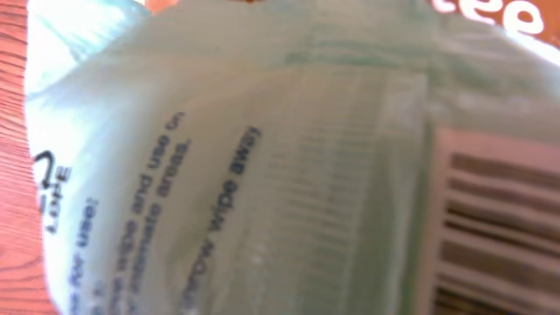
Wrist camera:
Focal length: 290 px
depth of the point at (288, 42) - 10.8 cm
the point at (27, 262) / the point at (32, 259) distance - 0.6 cm
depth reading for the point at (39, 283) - 22.4 cm
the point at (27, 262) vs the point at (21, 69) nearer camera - the point at (21, 69)
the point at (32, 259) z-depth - 21.7 cm
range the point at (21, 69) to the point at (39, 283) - 16.6 cm
